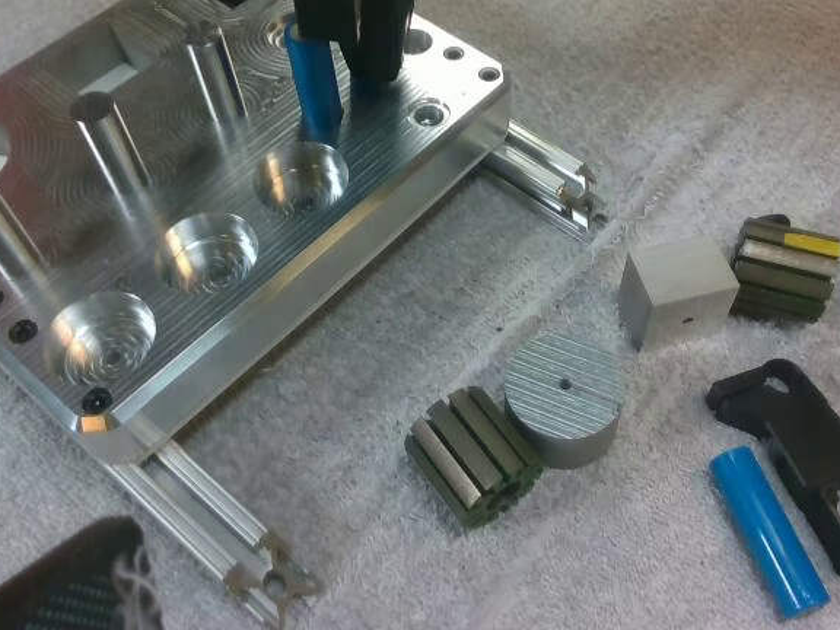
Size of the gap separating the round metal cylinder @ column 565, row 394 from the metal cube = 2.5 centimetres
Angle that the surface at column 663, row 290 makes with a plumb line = 88 degrees
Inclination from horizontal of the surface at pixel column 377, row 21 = 78 degrees
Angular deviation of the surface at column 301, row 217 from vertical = 85 degrees
